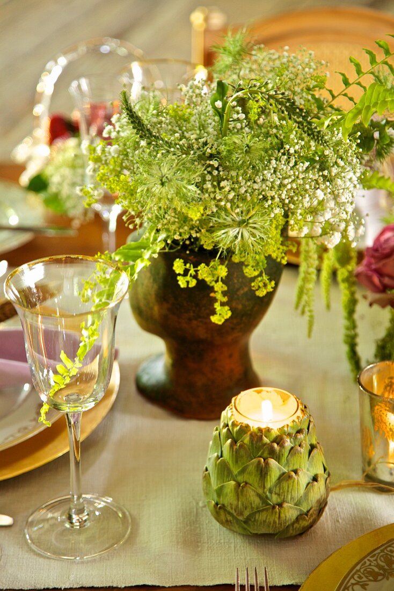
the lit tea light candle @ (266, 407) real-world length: 4.3 cm
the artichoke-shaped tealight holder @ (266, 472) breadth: 7.3 cm
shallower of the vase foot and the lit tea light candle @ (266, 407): the lit tea light candle
